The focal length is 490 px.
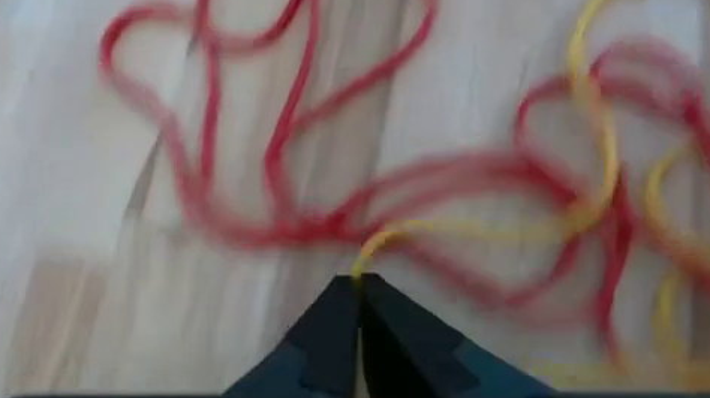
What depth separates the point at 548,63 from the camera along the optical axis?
0.112 metres

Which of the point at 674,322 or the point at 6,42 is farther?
the point at 6,42

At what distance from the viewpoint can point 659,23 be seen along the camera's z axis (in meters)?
0.114

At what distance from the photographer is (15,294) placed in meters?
0.112

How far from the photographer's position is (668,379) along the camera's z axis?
3.75 inches

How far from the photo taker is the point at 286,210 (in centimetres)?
11.0

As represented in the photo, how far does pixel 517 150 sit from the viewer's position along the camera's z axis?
0.108m

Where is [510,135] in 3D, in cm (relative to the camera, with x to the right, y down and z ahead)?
(3.3, -1.4, 10.9)

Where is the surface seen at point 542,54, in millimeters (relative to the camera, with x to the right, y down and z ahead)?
(42, -32, 113)

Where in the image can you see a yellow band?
(384,237)

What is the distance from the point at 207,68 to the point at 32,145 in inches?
2.02

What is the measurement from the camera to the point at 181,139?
0.383 feet

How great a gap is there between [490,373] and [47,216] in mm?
110

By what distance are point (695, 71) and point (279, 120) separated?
0.091m

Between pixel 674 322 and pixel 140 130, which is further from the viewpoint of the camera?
pixel 140 130

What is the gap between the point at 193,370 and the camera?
103mm

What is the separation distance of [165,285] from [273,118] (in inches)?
1.83
